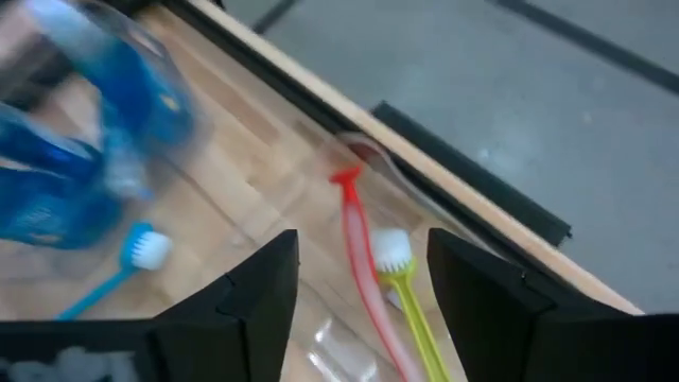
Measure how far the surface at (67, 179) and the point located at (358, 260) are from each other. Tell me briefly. Straight line: 27.0 centimetres.
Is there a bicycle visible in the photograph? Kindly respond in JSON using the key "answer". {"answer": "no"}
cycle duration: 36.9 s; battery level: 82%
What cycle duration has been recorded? The recorded cycle duration is 36.9 s.
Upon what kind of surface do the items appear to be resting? A light wooden surface
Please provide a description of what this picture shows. The picture shows black gripper fingers above a light wooden surface holding a yellow-green brush, a long red and pink item, a blue brush and some blurred blue objects, with a grey floor beyond.
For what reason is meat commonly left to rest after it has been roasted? Meat is rested so that it retains more of its juices when it is carved.
